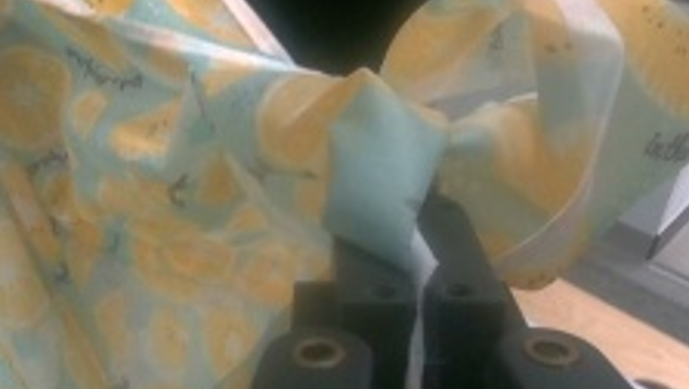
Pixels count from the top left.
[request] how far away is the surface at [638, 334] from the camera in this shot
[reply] It's 54.5cm away.
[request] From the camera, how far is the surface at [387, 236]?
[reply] Its depth is about 9.4cm.
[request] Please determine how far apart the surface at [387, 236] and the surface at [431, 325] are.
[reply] I'd say 1.7cm.
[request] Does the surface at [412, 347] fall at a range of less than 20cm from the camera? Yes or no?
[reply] yes
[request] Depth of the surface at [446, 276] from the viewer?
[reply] Close to 8.5cm.
